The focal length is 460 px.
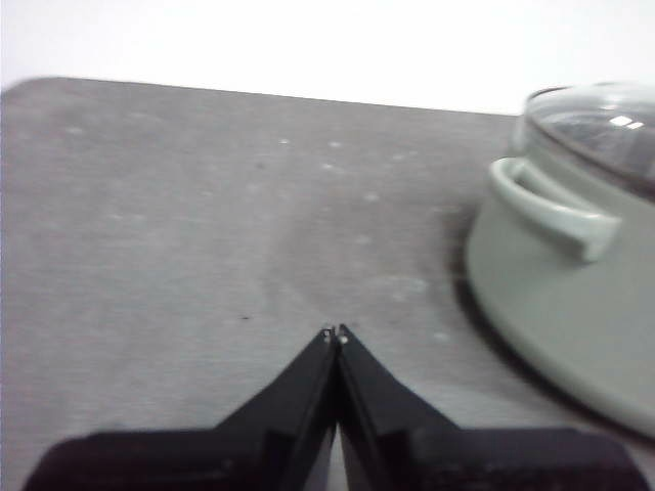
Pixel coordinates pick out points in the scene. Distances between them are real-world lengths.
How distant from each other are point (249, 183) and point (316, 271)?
157mm

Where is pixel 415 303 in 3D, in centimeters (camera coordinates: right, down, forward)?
(5.9, 4.2, 34.4)

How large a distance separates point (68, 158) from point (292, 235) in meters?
0.255

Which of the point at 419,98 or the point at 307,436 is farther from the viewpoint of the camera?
the point at 419,98

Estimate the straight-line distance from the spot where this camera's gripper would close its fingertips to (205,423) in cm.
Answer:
14.5

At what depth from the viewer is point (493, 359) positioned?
0.305 m

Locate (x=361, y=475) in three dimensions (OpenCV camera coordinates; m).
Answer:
(0.005, 0.043, 0.088)

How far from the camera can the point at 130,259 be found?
347mm

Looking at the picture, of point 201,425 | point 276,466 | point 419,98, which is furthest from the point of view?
point 419,98

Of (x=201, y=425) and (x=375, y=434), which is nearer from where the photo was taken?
(x=375, y=434)

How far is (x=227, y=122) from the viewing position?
612 mm

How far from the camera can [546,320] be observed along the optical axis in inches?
10.18

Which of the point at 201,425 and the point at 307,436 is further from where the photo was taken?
the point at 201,425

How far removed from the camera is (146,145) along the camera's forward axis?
52.2cm

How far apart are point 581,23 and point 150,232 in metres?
0.727

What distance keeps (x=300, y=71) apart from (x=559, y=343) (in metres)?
0.603

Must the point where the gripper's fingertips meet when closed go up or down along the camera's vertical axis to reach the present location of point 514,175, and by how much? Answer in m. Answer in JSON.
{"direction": "up", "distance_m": 0.068}

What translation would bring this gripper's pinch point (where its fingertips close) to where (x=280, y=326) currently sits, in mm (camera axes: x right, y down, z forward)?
(-36, 27, 175)

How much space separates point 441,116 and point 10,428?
0.689m

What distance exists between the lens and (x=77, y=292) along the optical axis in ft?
1.021

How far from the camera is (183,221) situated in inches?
15.70

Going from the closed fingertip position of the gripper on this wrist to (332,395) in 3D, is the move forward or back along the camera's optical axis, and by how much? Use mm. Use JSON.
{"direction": "back", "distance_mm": 21}

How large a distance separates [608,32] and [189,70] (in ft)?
2.177

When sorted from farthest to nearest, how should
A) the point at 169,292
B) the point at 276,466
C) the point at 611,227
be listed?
the point at 169,292 → the point at 611,227 → the point at 276,466

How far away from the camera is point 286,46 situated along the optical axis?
70.4 cm

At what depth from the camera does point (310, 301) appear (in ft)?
1.091

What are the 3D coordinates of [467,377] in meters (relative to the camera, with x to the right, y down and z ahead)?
(0.082, 0.082, 0.290)
